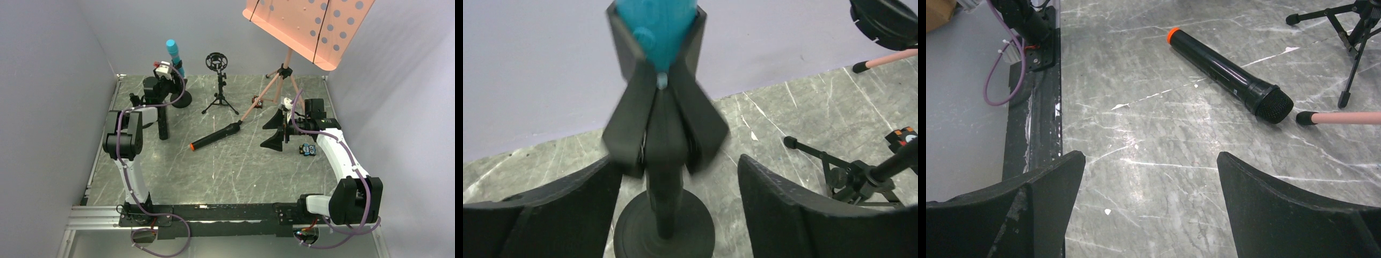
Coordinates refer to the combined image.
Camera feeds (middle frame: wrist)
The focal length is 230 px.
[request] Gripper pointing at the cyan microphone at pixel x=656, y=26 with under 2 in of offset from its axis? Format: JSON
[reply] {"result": false}
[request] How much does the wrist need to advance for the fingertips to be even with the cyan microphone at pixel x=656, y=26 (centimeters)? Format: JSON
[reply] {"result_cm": 0.6}
